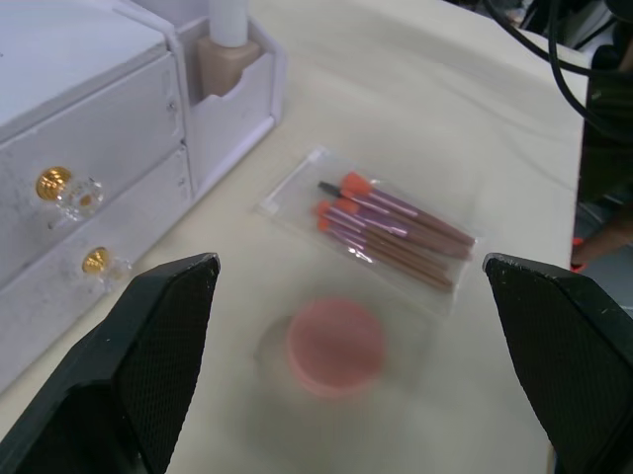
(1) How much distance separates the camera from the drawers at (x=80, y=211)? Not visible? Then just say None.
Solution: 6.7 in.
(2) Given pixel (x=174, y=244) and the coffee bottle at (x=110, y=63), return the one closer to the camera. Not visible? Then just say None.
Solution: None
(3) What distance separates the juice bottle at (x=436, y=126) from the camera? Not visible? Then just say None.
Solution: None
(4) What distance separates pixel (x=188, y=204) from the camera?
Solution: 10.1 in.
